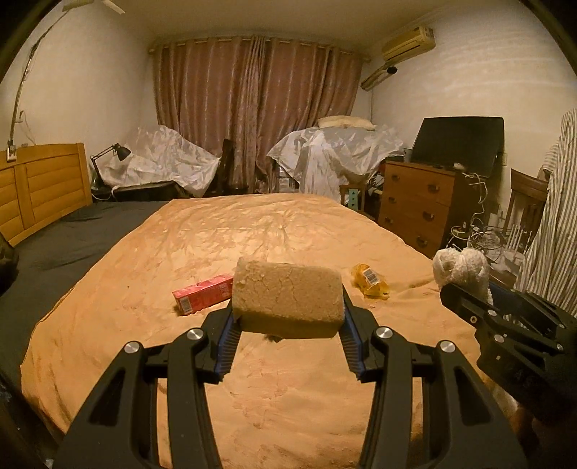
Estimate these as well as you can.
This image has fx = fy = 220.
For the wooden dresser to be deleted by the crop, which half of the frame should be trimmed off, right or left? Answer in JSON. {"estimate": "right"}
Would pushing the wooden dresser to the left, as seen from the camera, move it toward the tan sponge block at pixel (281,300)? Answer in JSON. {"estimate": "yes"}
Compared with the tan sponge block at pixel (281,300), does the wooden dresser need the focus ring turned more toward infinity? Answer in JSON. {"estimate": "yes"}
